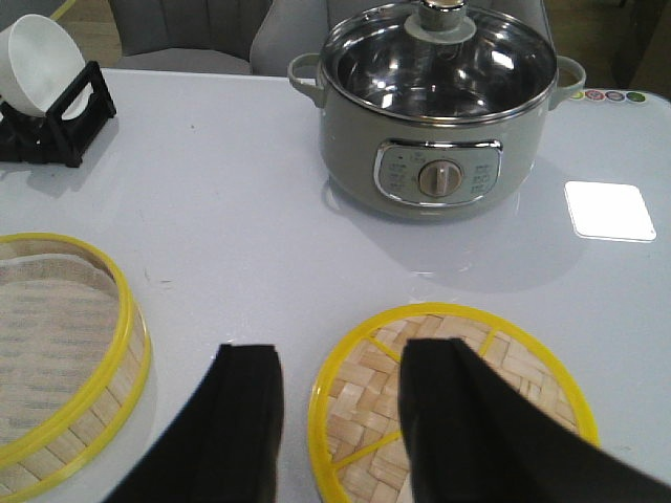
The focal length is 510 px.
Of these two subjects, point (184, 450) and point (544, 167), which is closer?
point (184, 450)

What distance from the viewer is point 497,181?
20.33 inches

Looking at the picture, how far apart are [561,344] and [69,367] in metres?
0.42

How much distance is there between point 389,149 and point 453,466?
0.42 m

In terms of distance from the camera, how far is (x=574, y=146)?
0.67 meters

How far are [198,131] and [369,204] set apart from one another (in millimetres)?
277

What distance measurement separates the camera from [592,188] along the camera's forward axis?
611 millimetres

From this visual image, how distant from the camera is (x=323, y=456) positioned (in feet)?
1.25

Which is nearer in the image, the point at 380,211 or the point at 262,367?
the point at 262,367

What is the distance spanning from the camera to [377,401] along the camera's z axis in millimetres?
400

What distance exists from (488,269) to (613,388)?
5.96 inches

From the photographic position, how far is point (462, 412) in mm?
90

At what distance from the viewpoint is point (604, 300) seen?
19.75 inches

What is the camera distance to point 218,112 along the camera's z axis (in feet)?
2.36

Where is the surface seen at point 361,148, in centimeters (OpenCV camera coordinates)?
(2.9, -9.0, 50.7)

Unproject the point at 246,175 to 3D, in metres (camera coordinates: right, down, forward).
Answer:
(-0.104, -0.078, 0.629)

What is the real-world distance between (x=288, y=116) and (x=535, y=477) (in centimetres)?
68.1

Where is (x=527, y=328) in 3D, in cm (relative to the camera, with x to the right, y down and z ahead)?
(18.1, 8.3, 48.1)

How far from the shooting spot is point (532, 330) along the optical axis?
0.48m

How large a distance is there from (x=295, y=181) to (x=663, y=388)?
1.378ft

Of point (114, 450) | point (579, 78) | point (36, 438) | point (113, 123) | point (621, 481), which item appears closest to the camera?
point (621, 481)

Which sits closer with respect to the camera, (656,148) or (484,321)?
(484,321)

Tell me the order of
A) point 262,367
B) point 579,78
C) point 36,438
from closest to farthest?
point 262,367
point 36,438
point 579,78
